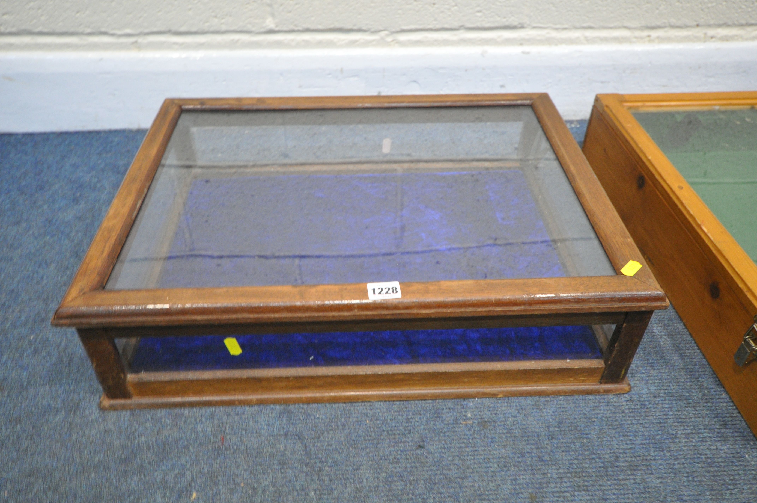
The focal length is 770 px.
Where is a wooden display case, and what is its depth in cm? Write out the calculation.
Location: (343, 221)
Edge pixels: (84, 262), (638, 253)
Size in the image = sqrt((638 - 84)**2 + (262 - 253)**2) = 554 px
Real size ~ 60.7 cm
Distance from the camera = focal length * real size / size in the image = 770 * 60.7 / 554 = 84.4 cm
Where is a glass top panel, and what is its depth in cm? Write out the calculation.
Location: (359, 201)
Edge pixels: (139, 212), (574, 197)
Size in the image = sqrt((574 - 139)**2 + (212 - 197)**2) = 435 px
Real size ~ 51.8 cm
Distance from the camera = focal length * real size / size in the image = 770 * 51.8 / 435 = 91.7 cm
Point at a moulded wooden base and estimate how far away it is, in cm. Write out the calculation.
Location: (369, 394)
Edge pixels: (100, 405), (630, 386)
Size in the image = sqrt((630 - 100)**2 + (405 - 386)**2) = 530 px
Real size ~ 57.8 cm
Distance from the camera = focal length * real size / size in the image = 770 * 57.8 / 530 = 84.0 cm
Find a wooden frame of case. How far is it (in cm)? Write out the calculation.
Location: (352, 298)
Edge pixels: (61, 303), (661, 294)
Size in the image = sqrt((661 - 61)**2 + (303 - 294)**2) = 600 px
Real size ~ 59.9 cm
Distance from the camera = focal length * real size / size in the image = 770 * 59.9 / 600 = 76.9 cm
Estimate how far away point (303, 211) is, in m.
0.909
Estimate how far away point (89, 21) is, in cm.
116.9
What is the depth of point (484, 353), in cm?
84.7
